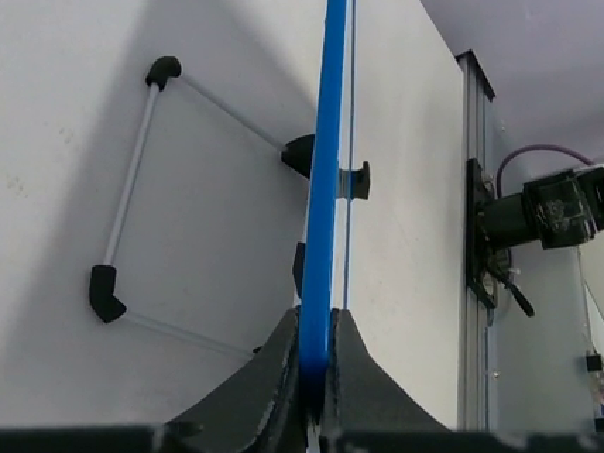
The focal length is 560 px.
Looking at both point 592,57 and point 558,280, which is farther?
point 558,280

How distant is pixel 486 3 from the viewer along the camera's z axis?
0.772m

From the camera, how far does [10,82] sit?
253 millimetres

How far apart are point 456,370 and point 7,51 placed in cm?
43.6

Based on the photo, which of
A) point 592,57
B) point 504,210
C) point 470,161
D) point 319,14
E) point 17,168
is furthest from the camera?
point 592,57

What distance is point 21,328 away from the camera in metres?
0.224

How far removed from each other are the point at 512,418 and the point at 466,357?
128 millimetres

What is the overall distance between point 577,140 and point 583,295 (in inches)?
14.14

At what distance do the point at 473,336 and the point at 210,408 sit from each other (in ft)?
1.750

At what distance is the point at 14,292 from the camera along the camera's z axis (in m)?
0.226

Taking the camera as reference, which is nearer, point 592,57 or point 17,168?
point 17,168

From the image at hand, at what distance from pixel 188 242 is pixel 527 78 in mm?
719

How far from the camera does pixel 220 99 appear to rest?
0.360 m

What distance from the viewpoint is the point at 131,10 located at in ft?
1.060

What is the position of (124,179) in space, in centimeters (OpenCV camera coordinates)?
(-8.8, -2.3, 28.5)

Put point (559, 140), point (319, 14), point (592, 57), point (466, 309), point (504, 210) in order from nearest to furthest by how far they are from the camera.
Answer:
point (319, 14) < point (466, 309) < point (504, 210) < point (592, 57) < point (559, 140)

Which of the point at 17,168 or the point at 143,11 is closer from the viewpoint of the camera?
the point at 17,168

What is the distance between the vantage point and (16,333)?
0.221m

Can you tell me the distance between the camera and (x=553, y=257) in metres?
0.963

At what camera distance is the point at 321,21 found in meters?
0.497

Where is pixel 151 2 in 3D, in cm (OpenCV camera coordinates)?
(-8.7, -13.1, 33.7)

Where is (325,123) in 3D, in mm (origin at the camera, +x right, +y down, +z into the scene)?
(6, -25, 135)

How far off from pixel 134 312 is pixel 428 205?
1.231 feet
